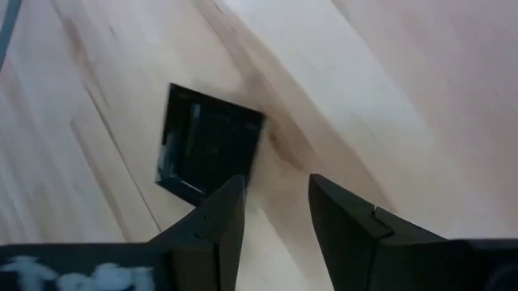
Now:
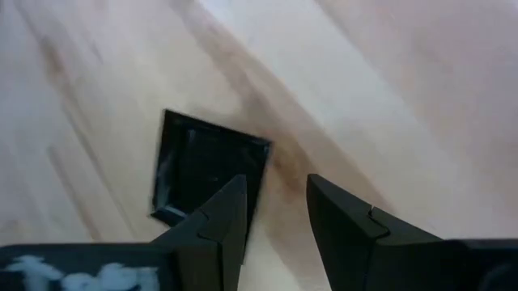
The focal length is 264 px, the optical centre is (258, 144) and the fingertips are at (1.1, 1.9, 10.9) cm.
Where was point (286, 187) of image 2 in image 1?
[280, 160]
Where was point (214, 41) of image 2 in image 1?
[221, 21]
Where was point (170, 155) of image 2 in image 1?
[176, 128]
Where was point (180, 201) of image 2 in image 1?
[184, 172]
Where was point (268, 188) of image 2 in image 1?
[262, 159]
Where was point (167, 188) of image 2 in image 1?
[172, 159]
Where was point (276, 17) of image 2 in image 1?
out of view
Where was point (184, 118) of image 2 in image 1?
[190, 92]
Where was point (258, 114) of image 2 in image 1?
[258, 91]
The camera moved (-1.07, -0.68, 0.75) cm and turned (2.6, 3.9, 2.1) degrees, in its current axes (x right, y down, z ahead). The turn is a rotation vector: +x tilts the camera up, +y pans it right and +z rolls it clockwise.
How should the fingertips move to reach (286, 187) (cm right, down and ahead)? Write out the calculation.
Match in image 1: (280, 160)
Lens distortion: small
Corrected for the turn = (280, 160) rotated by (-2.6, -3.9, -2.1) degrees = (263, 172)
Shift in x = 263 - 286 = -23 px
Pixels from centre = 263 - 258 = 5 px
Depth = (focal length × move right - pixels from centre × move ahead) / shift = (264 × (-1.07) - 5 × 0.75) / (-23) = (-282.48 - 3.75) / (-23) = -286.23 / (-23) = 12.4 cm
Right of the camera = (x - centre x) × depth / focal length = (286 - 258) × 12.4 / 264 = 1.3 cm
Down from the camera = (y - centre y) × depth / focal length = (187 - 144) × 12.4 / 264 = 2.0 cm
Offset = (right, down, depth) - fingertips = (1.3, 2.0, 12.4) - (1.1, 1.9, 10.9) = (0.2, 0.1, 1.5) cm
Would the fingertips close on that exact spot? maybe
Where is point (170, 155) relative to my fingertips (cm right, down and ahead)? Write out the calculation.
Match in image 1: (176, 128)
Lens distortion: small
Corrected for the turn = (176, 128) rotated by (-2.6, -3.9, -2.1) degrees = (156, 143)
Shift in x = 156 - 170 = -14 px
Pixels from centre = 156 - 258 = -102 px
Depth = (focal length × move right - pixels from centre × move ahead) / shift = (264 × (-1.07) - (-102) × 0.75) / (-14) = (-282.48 - (-76.5)) / (-14) = -205.98 / (-14) = 14.7 cm
Right of the camera = (x - centre x) × depth / focal length = (170 - 258) × 14.7 / 264 = -4.9 cm
Down from the camera = (y - centre y) × depth / focal length = (155 - 144) × 14.7 / 264 = 0.6 cm
Offset = (right, down, depth) - fingertips = (-4.9, 0.6, 14.7) - (1.1, 1.9, 10.9) = (-6.0, -1.3, 3.8) cm
Would the fingertips close on that exact spot? no
